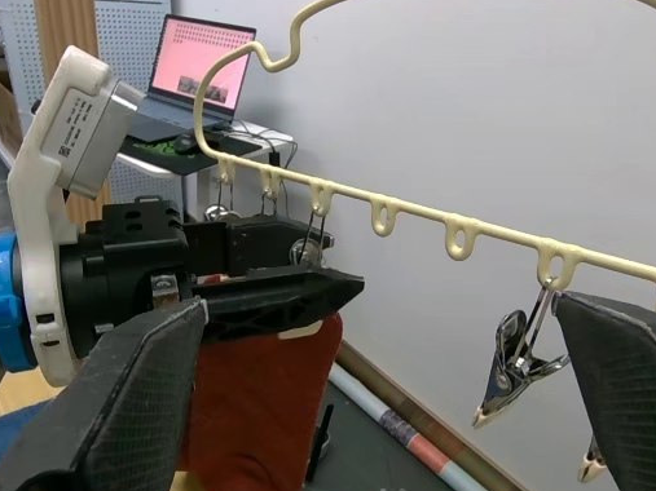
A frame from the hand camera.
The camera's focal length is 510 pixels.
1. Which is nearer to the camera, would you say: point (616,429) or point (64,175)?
Point (616,429)
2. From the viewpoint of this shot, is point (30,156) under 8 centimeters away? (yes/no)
No
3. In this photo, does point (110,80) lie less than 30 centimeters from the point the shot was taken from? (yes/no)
Yes
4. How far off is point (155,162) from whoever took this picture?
102.3 centimeters
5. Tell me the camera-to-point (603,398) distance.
8.7 centimeters
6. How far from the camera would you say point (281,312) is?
19.3 centimeters
